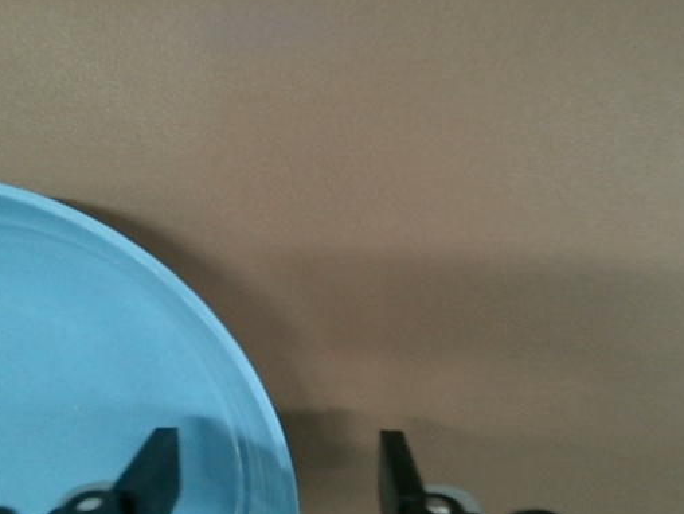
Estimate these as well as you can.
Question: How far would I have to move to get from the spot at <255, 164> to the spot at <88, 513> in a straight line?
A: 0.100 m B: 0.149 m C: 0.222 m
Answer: A: 0.100 m

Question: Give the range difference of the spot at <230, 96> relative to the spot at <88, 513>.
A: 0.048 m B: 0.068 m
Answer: A: 0.048 m

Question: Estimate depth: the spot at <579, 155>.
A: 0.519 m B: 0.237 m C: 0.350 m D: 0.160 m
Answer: D: 0.160 m

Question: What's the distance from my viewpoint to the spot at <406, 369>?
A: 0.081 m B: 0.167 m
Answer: B: 0.167 m

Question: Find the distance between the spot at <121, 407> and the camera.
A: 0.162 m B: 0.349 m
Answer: A: 0.162 m

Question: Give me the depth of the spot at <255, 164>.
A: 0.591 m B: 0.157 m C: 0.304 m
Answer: B: 0.157 m

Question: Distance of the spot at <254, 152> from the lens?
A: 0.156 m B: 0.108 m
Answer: A: 0.156 m

